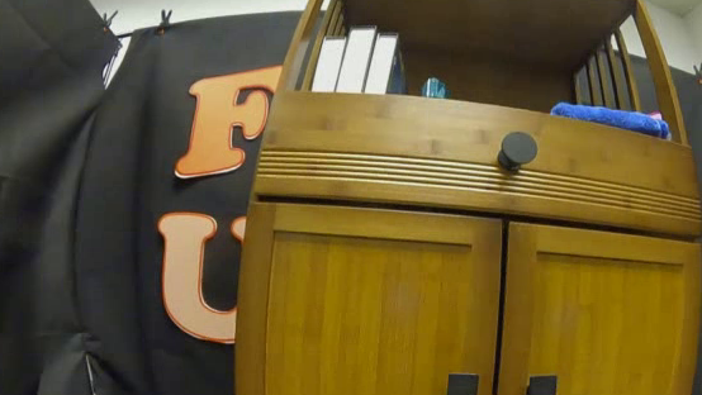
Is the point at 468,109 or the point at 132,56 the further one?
the point at 132,56

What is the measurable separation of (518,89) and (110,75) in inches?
45.17

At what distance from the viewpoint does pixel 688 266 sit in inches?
14.34

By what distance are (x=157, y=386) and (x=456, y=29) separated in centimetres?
120.9

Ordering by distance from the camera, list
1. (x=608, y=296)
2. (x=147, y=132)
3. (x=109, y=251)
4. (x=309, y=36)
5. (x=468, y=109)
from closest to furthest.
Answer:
(x=608, y=296)
(x=468, y=109)
(x=309, y=36)
(x=109, y=251)
(x=147, y=132)

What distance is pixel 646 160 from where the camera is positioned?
0.418 meters

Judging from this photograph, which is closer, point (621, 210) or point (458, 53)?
point (621, 210)

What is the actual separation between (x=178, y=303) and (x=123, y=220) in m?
0.275

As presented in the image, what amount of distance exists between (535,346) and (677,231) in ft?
0.824

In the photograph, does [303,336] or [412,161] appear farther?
[412,161]

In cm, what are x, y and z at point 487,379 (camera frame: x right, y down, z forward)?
(13.8, 21.4, 36.4)

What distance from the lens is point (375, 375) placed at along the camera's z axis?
376 millimetres

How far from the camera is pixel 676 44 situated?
5.427 feet

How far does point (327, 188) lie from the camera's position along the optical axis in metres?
0.436

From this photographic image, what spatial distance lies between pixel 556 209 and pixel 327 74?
40.0 cm

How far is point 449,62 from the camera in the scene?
940 millimetres

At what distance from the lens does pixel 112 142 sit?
944 millimetres

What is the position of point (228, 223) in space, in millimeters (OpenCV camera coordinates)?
(-272, 56, 868)

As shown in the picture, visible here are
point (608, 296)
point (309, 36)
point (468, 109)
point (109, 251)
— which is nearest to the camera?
point (608, 296)

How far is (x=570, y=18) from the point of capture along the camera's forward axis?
0.718m

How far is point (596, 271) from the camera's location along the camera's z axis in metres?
0.385

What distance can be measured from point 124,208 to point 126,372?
1.497 feet

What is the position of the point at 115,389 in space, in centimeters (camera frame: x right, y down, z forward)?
(-62.1, 49.1, 78.5)
